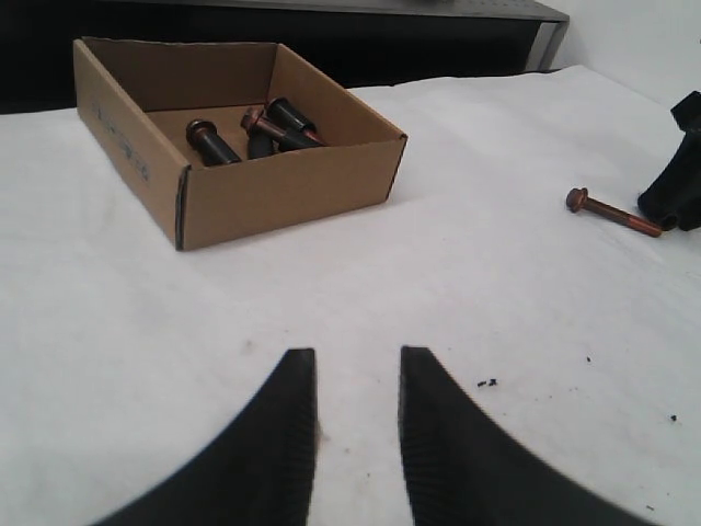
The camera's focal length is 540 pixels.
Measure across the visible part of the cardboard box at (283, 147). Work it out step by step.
True size: about 18.3 cm
Endpoints: (100, 142), (402, 151)
Size in pixels = sqrt((402 - 100)^2 + (151 - 142)^2) = 302 px
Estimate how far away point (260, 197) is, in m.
0.289
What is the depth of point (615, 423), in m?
0.255
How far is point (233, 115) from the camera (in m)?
0.411
